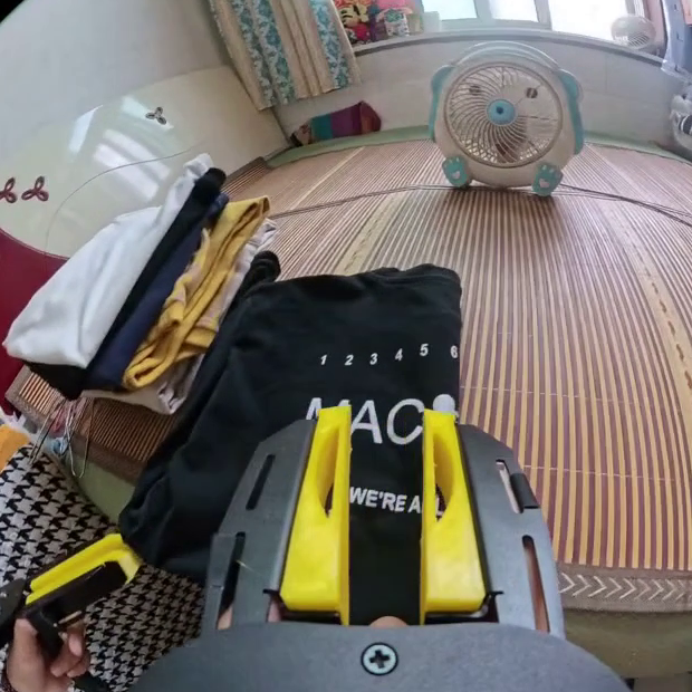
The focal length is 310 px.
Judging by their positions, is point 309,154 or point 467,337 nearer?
point 467,337

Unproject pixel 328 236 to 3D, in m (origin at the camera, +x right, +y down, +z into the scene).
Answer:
(-0.039, -0.227, 0.637)

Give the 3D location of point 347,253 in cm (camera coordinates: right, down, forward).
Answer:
(0.0, -16.4, 55.2)

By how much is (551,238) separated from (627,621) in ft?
1.758

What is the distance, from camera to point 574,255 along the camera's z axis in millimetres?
400

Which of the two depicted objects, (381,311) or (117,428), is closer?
(381,311)

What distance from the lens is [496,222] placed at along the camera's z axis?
516 millimetres

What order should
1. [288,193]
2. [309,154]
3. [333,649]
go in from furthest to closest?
1. [309,154]
2. [288,193]
3. [333,649]

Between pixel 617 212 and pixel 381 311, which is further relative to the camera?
pixel 617 212

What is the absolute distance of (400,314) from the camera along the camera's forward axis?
0.355 metres

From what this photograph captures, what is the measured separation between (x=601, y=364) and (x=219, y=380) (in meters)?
0.441

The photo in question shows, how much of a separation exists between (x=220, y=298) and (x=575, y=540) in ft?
1.600

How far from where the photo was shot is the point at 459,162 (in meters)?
0.617

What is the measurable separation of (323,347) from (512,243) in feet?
1.157

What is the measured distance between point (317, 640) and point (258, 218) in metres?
0.521

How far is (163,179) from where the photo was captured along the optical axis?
383 millimetres

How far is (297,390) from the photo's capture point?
1.091 ft

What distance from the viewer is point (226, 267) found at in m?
0.435

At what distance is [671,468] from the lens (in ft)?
0.543

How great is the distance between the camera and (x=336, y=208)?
0.765m

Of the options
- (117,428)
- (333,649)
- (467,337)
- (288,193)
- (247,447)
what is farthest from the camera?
(288,193)

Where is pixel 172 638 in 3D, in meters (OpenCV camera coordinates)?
(-0.481, 0.677, 0.483)

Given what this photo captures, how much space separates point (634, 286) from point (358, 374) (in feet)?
1.338
